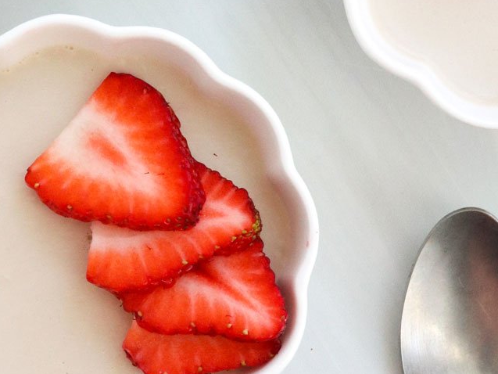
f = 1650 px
Would a ruler show the sliced strawberry seen at (121, 162) as wider than 2 cm? Answer: yes
